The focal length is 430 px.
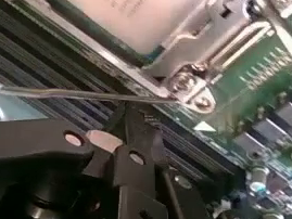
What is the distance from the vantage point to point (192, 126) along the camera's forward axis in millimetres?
172

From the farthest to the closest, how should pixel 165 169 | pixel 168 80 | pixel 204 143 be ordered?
pixel 204 143 → pixel 168 80 → pixel 165 169

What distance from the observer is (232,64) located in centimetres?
14.6

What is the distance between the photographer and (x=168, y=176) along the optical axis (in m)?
0.120

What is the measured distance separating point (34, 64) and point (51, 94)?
1.5 cm

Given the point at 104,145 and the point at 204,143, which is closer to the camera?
the point at 104,145

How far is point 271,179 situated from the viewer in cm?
17.7

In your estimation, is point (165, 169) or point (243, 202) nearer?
point (165, 169)

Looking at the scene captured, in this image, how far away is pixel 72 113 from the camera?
18.4cm

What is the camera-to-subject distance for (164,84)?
15.7 cm

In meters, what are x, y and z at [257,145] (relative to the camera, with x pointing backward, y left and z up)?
(-0.161, -0.041, -0.014)

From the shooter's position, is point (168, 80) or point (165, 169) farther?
point (168, 80)

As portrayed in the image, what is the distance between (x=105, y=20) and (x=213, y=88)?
46 mm

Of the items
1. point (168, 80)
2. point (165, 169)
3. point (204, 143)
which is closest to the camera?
point (165, 169)

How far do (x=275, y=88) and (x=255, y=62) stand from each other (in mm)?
13

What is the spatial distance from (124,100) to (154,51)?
0.029 meters

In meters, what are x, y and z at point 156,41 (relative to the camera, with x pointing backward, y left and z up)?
(-0.142, -0.003, 0.022)

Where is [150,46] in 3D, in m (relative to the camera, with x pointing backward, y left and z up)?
(-0.145, -0.001, 0.021)

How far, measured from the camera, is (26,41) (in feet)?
0.537

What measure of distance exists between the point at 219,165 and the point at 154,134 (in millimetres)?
49

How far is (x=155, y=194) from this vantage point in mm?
116

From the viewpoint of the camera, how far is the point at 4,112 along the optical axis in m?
0.186

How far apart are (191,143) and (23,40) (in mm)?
78
